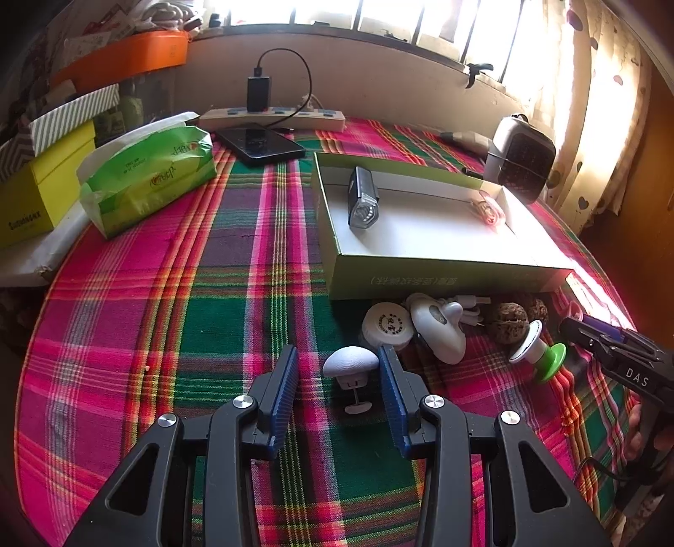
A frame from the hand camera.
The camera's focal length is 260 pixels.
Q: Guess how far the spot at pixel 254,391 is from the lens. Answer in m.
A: 0.085
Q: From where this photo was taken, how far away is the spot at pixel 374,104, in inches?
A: 19.5
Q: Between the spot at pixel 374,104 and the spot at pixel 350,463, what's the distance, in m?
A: 0.646
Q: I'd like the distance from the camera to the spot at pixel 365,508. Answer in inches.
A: 3.3
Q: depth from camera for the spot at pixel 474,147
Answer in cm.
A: 46.2
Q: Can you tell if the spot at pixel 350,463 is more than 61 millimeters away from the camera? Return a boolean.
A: true
